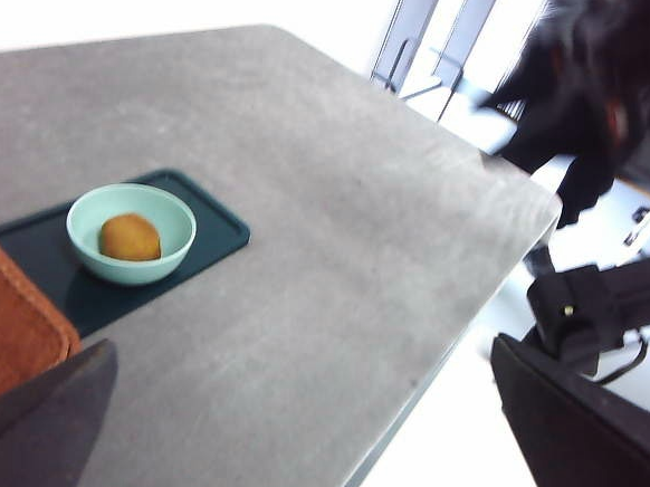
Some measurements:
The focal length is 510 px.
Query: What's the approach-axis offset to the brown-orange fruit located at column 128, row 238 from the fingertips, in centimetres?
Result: The brown-orange fruit located at column 128, row 238: 36.4 centimetres.
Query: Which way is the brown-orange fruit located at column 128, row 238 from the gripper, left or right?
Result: Left, I think.
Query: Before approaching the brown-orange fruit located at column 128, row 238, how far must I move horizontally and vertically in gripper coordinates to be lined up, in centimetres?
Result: It's 17.7 centimetres left and 11.5 centimetres down.
